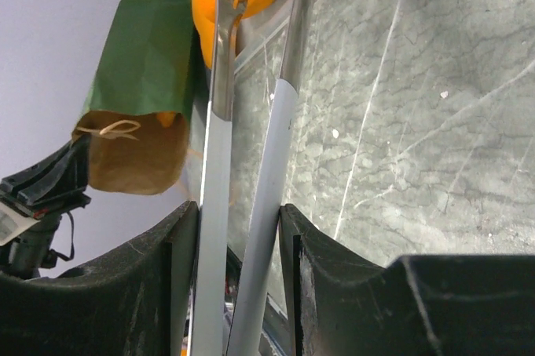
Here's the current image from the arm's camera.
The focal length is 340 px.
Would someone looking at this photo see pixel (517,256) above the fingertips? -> No.
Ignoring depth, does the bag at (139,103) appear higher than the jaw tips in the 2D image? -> Yes.
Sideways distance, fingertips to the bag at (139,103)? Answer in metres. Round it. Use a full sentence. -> With respect to the gripper tips, the lateral displacement of the bag at (139,103) is 0.14 metres left.
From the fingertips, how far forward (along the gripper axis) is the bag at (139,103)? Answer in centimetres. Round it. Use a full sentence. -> Only counting the approach direction, the bag at (139,103) is forward of the fingertip plane by 26 centimetres.
